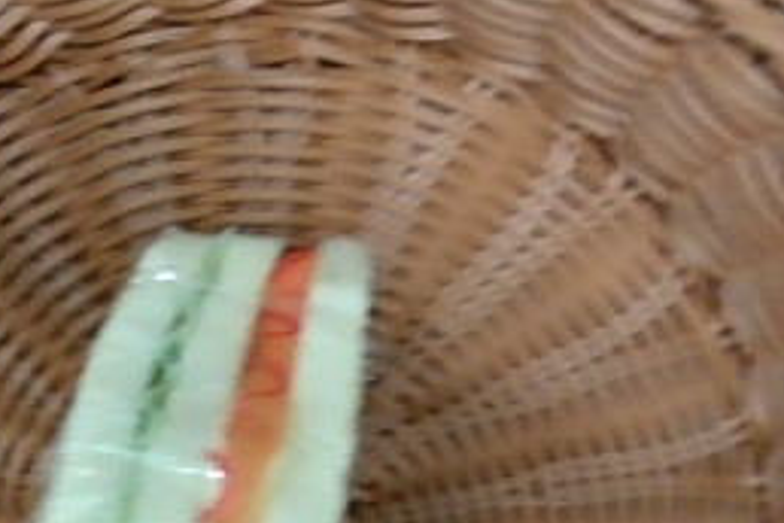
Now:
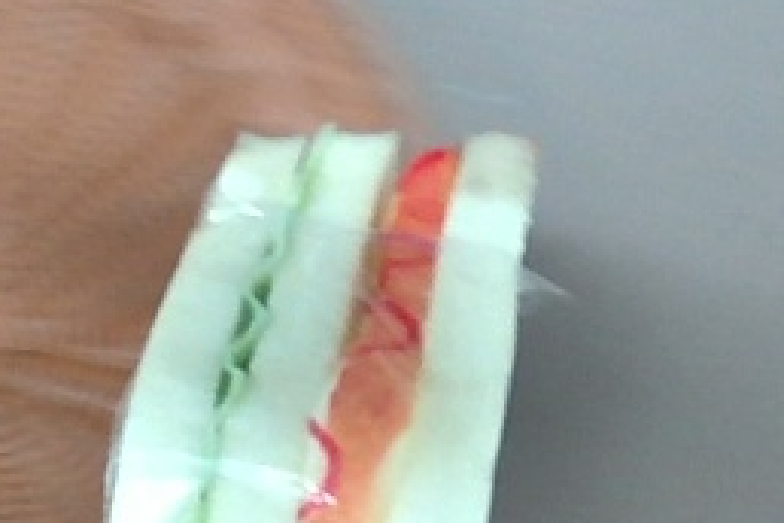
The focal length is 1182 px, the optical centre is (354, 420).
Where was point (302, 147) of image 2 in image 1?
moved
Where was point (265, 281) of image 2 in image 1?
moved
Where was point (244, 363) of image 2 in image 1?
moved
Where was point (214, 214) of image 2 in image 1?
moved
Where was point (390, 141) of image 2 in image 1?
moved
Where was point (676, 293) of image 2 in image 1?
out of view
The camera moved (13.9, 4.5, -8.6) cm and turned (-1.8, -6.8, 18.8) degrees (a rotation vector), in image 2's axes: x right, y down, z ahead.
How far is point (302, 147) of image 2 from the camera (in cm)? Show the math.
Same point in image 1: it moved, so can't triangulate
Depth by eye ≈ 17.3 cm
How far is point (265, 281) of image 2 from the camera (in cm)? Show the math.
Same point in image 1: it moved, so can't triangulate
Depth by eye ≈ 15.7 cm
